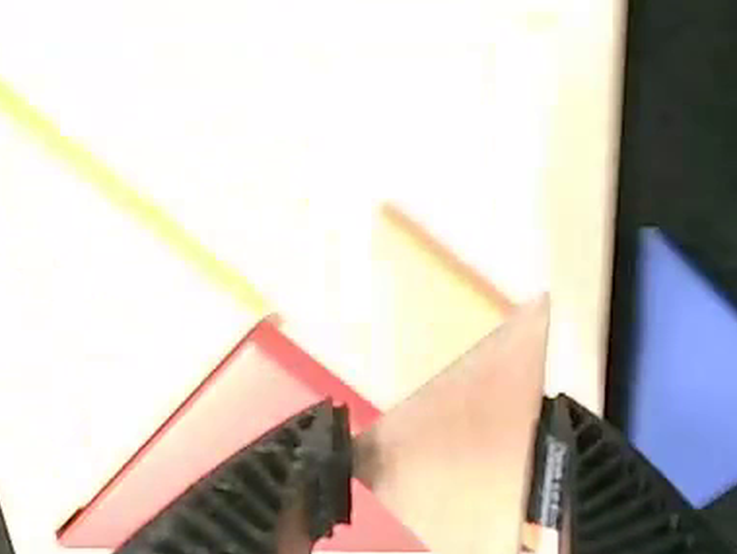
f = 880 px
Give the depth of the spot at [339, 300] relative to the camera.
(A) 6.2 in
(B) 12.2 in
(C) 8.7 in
(A) 6.2 in
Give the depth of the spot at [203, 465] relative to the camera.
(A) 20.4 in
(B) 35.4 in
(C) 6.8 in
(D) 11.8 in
(C) 6.8 in
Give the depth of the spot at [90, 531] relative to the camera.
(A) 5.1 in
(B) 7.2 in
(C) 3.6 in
(B) 7.2 in
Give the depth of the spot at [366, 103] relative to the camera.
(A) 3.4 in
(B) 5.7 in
(B) 5.7 in
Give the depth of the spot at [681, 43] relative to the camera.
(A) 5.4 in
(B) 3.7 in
(A) 5.4 in
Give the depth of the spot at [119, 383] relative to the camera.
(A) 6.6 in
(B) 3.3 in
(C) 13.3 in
(A) 6.6 in
